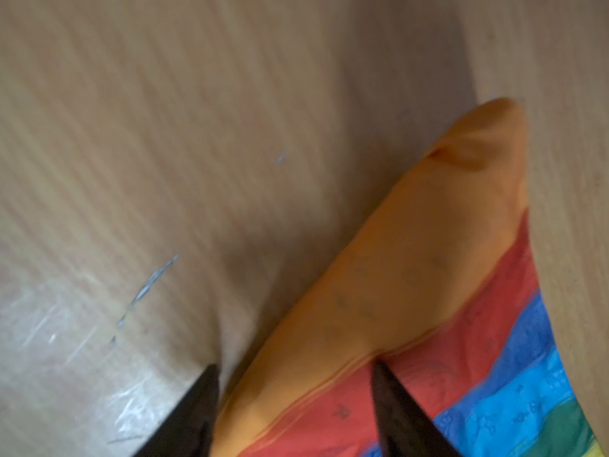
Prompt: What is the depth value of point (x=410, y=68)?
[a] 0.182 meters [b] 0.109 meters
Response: [b]

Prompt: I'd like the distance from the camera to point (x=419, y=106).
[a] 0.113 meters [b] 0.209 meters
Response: [a]

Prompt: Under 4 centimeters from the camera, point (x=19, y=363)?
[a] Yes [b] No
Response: [b]

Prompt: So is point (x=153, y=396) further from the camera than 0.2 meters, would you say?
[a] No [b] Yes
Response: [a]

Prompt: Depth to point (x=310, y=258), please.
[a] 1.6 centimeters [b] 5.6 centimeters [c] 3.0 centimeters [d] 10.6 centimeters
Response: [d]

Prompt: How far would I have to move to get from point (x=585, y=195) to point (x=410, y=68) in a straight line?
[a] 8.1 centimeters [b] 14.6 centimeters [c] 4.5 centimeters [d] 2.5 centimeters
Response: [b]

